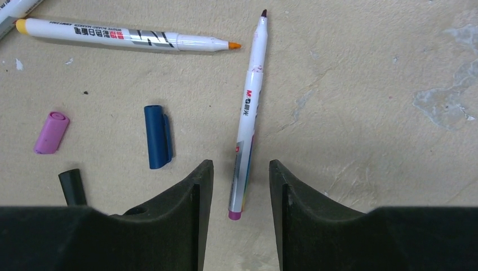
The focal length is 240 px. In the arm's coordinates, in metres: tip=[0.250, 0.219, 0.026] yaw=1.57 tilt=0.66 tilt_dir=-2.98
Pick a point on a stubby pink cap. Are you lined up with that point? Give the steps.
Stubby pink cap: pixel (57, 121)
Spot straight below the gripper: (242, 162)
Error right in the image: about -0.125 m
Error up in the image: about 0.024 m
Image right, in the arm's axes = (cos(yaw), sin(yaw)) = (cos(1.57), sin(1.57)) = (0.001, 1.000)
Image up, in the arm's axes = (-sin(yaw), cos(yaw)) = (-1.000, 0.001)
Move = error right * image right + error up * image up = -0.125 * (0.001, 1.000) + 0.024 * (-1.000, 0.001) = (-0.024, -0.125) m
Goal = tip + move = (0.250, 0.219) + (-0.024, -0.125) = (0.226, 0.094) m
Length of the move = sqrt((-0.024)^2 + (-0.125)^2) = 0.127 m
Lined up (within 0.02 m)? 0.127 >= 0.02, so no
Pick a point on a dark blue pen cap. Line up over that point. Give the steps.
Dark blue pen cap: pixel (158, 131)
Spot straight below the gripper: (242, 162)
Error right in the image: about -0.053 m
Error up in the image: about 0.019 m
Image right, in the arm's axes = (cos(yaw), sin(yaw)) = (cos(1.57), sin(1.57)) = (0.001, 1.000)
Image up, in the arm's axes = (-sin(yaw), cos(yaw)) = (-1.000, 0.001)
Move = error right * image right + error up * image up = -0.053 * (0.001, 1.000) + 0.019 * (-1.000, 0.001) = (-0.019, -0.053) m
Goal = tip + move = (0.250, 0.219) + (-0.019, -0.053) = (0.231, 0.166) m
Length of the move = sqrt((-0.019)^2 + (-0.053)^2) = 0.056 m
Lined up before moving (within 0.02 m)? 0.056 >= 0.02, so no
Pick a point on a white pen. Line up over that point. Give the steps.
White pen: pixel (110, 36)
Spot straight below the gripper: (242, 162)
Error right in the image: about -0.076 m
Error up in the image: about 0.075 m
Image right, in the arm's axes = (cos(yaw), sin(yaw)) = (cos(1.57), sin(1.57)) = (0.001, 1.000)
Image up, in the arm's axes = (-sin(yaw), cos(yaw)) = (-1.000, 0.001)
Move = error right * image right + error up * image up = -0.076 * (0.001, 1.000) + 0.075 * (-1.000, 0.001) = (-0.075, -0.076) m
Goal = tip + move = (0.250, 0.219) + (-0.075, -0.076) = (0.175, 0.143) m
Length of the move = sqrt((-0.075)^2 + (-0.076)^2) = 0.107 m
Lined up before moving (within 0.02 m)? 0.107 >= 0.02, so no
